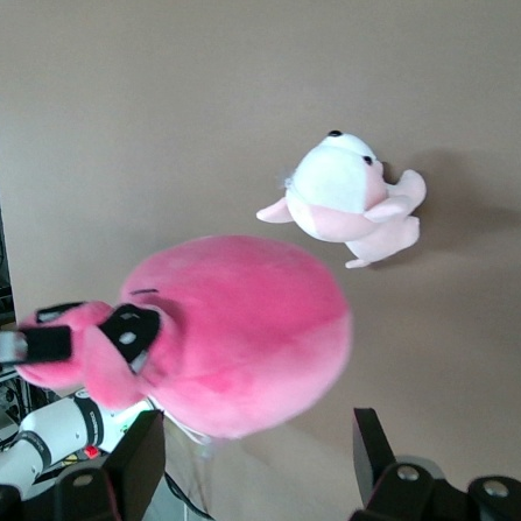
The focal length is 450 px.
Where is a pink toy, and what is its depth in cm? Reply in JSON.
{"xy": [339, 201], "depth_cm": 44.3}
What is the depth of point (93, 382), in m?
0.286
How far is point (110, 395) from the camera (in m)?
0.285
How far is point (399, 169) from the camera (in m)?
0.563
